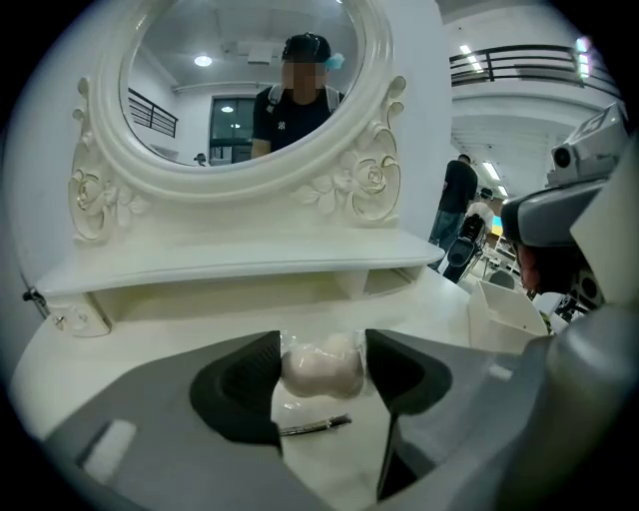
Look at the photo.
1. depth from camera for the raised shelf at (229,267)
approx. 0.128 meters
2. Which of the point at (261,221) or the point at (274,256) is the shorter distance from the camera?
the point at (274,256)
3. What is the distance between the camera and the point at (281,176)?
approx. 0.194 meters
